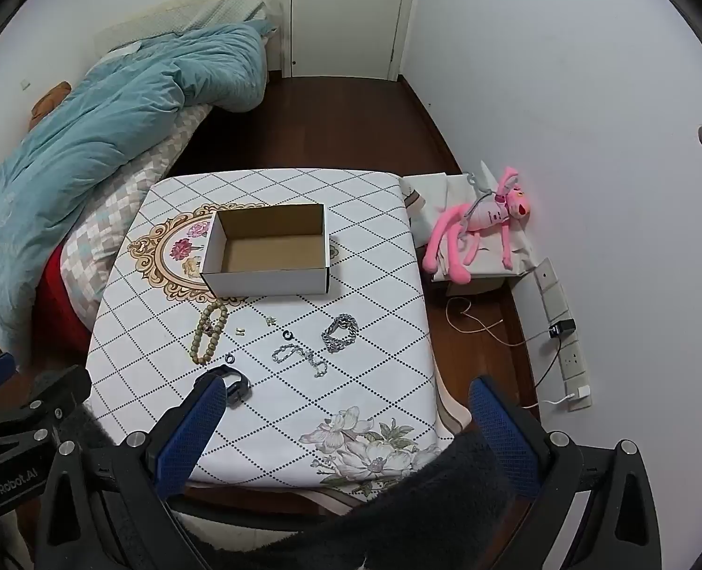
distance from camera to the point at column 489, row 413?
around 9 centimetres
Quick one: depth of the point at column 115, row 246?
around 46 centimetres
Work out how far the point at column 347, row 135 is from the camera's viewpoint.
around 142 centimetres
